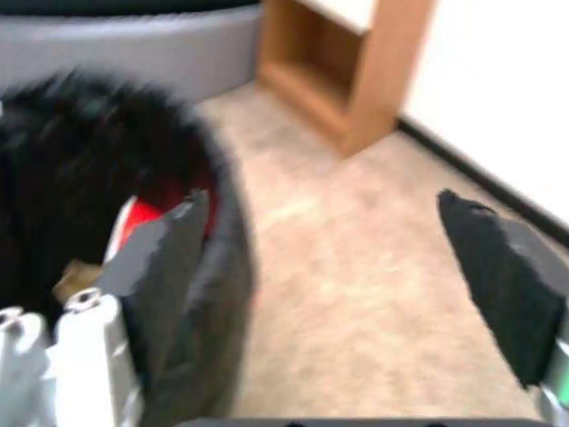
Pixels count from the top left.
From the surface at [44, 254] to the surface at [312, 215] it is 20.4 inches.
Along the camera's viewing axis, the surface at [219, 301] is 8.9 inches out.
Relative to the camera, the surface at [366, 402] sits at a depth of 19.9 inches.
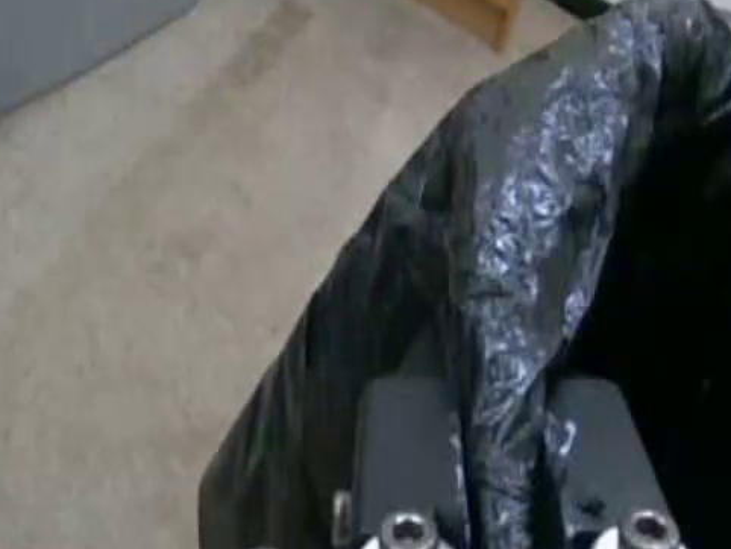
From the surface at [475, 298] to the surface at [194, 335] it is 22.0 inches.
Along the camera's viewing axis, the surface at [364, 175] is 35.1 inches out.
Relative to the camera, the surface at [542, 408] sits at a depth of 4.4 inches.
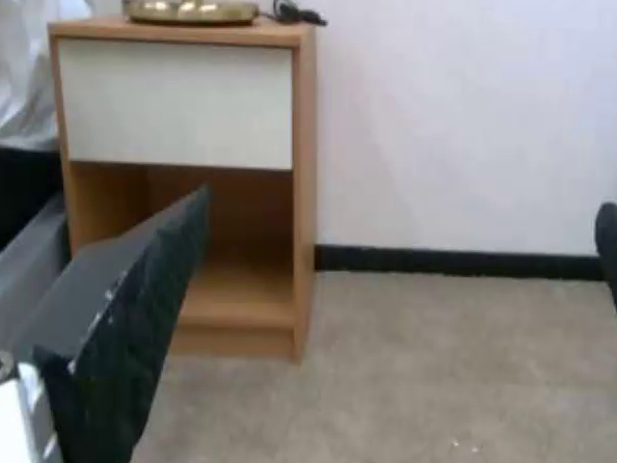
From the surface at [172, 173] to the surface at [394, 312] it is 21.6 inches.
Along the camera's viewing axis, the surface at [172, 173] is 46.6 inches out.
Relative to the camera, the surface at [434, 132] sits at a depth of 44.2 inches.
